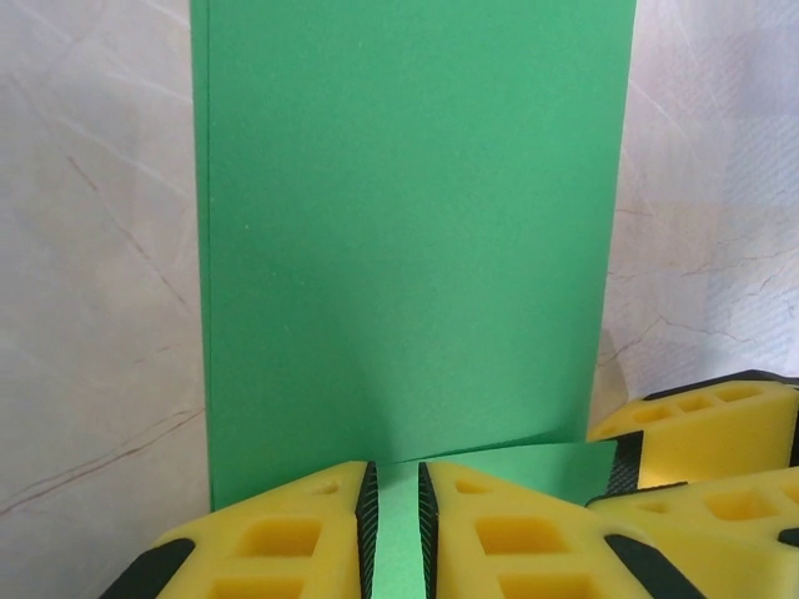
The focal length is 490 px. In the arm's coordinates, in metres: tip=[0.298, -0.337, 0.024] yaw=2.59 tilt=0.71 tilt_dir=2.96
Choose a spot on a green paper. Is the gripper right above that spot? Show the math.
Green paper: pixel (569, 471)
Spot straight below the gripper: (383, 477)
Gap right in the image ≈ 0.058 m
Gap up in the image ≈ -0.020 m
Image right, in the arm's axes = (cos(yaw), sin(yaw)) = (cos(2.59), sin(2.59)) = (-0.852, 0.524)
Image up, in the arm's axes = (-sin(yaw), cos(yaw)) = (-0.524, -0.852)
Move = gap right × image right + gap up × image up = 0.058 × (-0.852, 0.524) + (-0.020) × (-0.524, -0.852) = (-0.039, 0.047) m
Goal = tip + move = (0.298, -0.337) + (-0.039, 0.047) = (0.259, -0.290) m
Distance to move = √((-0.039)² + 0.047²) = 0.061 m
Lined up (within 0.02 m)? 0.061 ≥ 0.02, so no
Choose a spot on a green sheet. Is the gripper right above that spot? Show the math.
Green sheet: pixel (408, 159)
Spot straight below the gripper: (383, 477)
Gap right in the image ≈ 0.006 m
Gap up in the image ≈ 0.060 m
Image right, in the arm's axes = (cos(yaw), sin(yaw)) = (cos(2.59), sin(2.59)) = (-0.852, 0.524)
Image up, in the arm's axes = (-sin(yaw), cos(yaw)) = (-0.524, -0.852)
Move = gap right × image right + gap up × image up = 0.006 × (-0.852, 0.524) + 0.060 × (-0.524, -0.852) = (-0.037, -0.048) m
Goal = tip + move = (0.298, -0.337) + (-0.037, -0.048) = (0.261, -0.385) m
Distance to move = √((-0.037)² + (-0.048)²) = 0.061 m
Lined up (within 0.02 m)? 0.061 ≥ 0.02, so no
